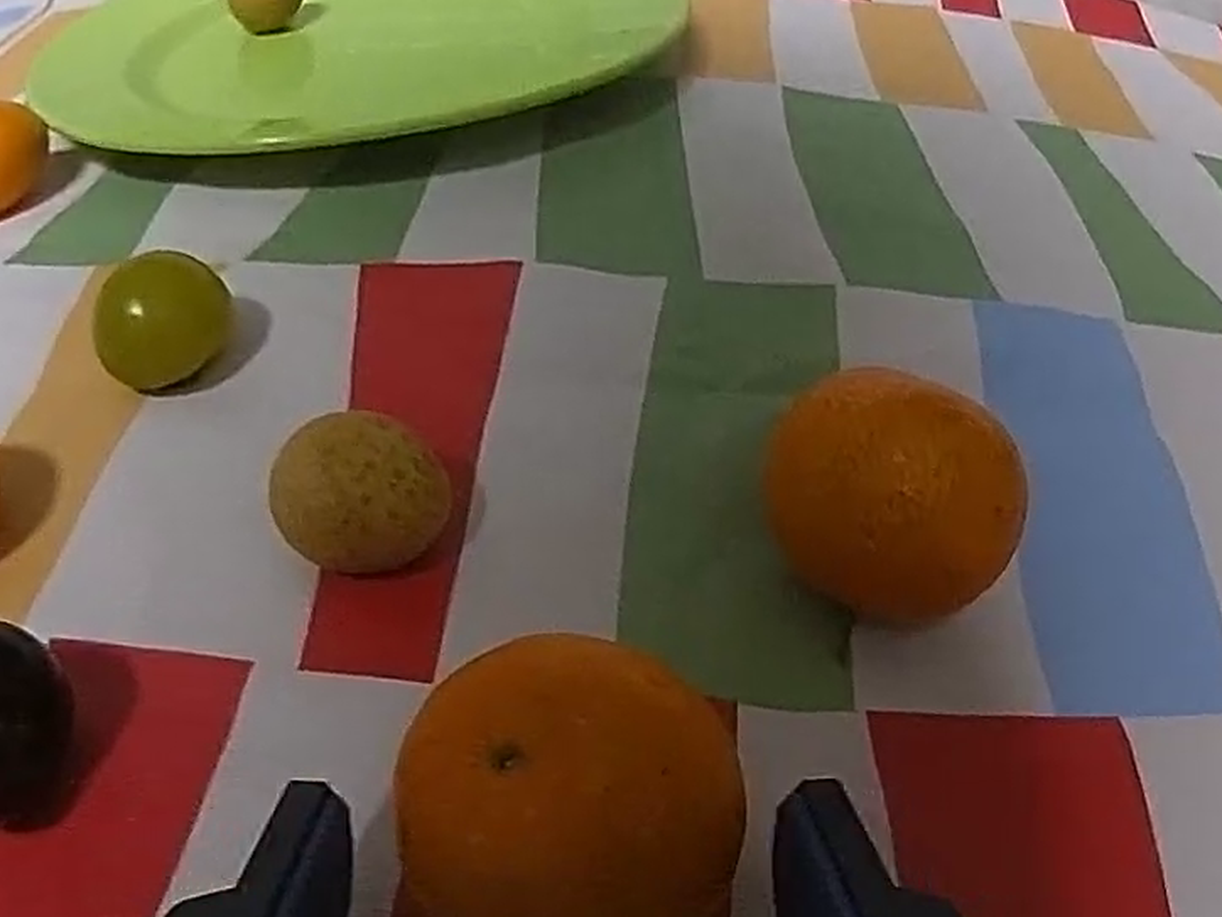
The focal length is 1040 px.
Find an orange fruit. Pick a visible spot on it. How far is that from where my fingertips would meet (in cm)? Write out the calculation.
Where the fingertips would meet: pixel (571, 813), depth ≈ 12.9 cm
Orange fruit: pixel (569, 794), depth ≈ 10.5 cm
Forward = object depth − fingertip depth = 10.5 − 12.9 = -2.4 cm
Right of the fingertips ≈ 0.0 cm
Down from the fingertips ≈ -0.9 cm
Total distance = √(forward² + right² + down²) = √((-2.4)² + 0.0² + (-0.9)²) = 2.6 cm
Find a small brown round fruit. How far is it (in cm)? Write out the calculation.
Position in the image: (355, 488)
Opposite edges: (295, 431), (419, 556)
Size in pixels = √((419 − 295)² + (556 − 431)²) = 176 px
Actual size ≈ 2.7 cm
Depth = focal length × actual size ÷ size in pixels = 1040 × 2.7 ÷ 176 = 16.0 cm
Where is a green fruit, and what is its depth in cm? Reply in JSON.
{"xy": [157, 306], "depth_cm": 18.8}
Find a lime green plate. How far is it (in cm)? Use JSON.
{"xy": [429, 24], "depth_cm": 32.8}
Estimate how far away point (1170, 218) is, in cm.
25.6
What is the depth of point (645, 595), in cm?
16.3
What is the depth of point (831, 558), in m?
0.15
